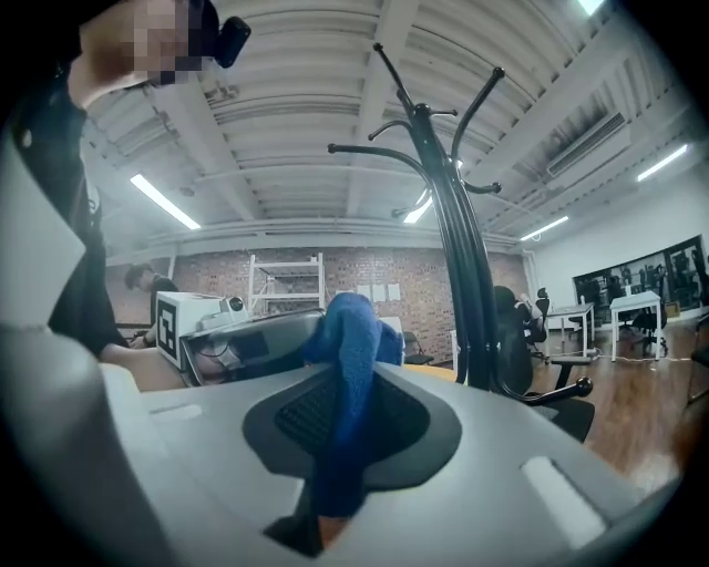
**how far between point (225, 157) and point (233, 246)
A) 1.76 meters B) 3.61 meters**
A

**distance camera point (397, 235)
A) 2.00 meters B) 4.78 meters C) 7.40 meters D) 3.09 meters**
D

**Any idea how far point (249, 157) is from point (316, 138)?
A) 0.85 meters B) 1.58 meters**
A

**Report the depth value at point (316, 138).
A) 1.47 meters B) 5.09 meters C) 2.74 meters D) 0.79 meters**
A

**Determine the distance from point (230, 222) to point (478, 175).
A) 1.86 meters B) 4.05 meters**
B

**Looking at this photo, what's the depth of point (478, 175)?
A) 1.82 meters B) 1.19 meters**
A

**How far into the scene is point (230, 222), counting from the camera?
A) 1.22 meters B) 2.49 meters**
B

